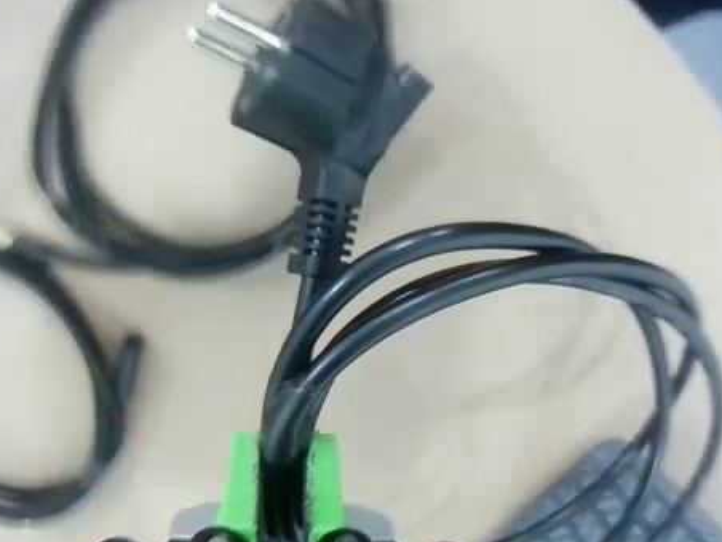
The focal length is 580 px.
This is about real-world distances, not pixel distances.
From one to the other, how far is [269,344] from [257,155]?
0.294ft

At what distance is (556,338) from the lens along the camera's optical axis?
0.286 meters

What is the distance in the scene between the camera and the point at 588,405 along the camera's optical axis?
299 mm

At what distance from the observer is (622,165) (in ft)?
0.868

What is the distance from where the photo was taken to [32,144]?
0.774ft

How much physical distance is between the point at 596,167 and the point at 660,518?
0.567 feet

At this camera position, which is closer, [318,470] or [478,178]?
[318,470]

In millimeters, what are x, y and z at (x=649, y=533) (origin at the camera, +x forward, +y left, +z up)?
(231, -136, -121)

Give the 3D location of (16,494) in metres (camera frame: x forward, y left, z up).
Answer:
(0.284, 0.205, -0.127)

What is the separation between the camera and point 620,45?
249 mm

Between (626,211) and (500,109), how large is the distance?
8.3 centimetres

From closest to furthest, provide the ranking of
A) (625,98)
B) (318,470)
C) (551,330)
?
(318,470), (625,98), (551,330)

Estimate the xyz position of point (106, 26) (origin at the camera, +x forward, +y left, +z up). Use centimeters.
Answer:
(23.3, 11.6, 11.3)

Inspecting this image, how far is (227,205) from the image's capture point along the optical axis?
10.19 inches

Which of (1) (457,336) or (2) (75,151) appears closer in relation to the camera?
(2) (75,151)

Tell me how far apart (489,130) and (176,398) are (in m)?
0.201

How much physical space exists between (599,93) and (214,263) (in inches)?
7.70

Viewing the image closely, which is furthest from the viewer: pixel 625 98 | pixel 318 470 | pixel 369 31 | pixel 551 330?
pixel 551 330

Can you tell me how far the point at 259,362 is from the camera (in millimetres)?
279

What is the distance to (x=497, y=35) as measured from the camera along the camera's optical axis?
0.808ft

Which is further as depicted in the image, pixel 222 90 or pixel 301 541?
pixel 222 90

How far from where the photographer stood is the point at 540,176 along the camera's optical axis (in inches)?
10.41

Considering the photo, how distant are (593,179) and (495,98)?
63mm
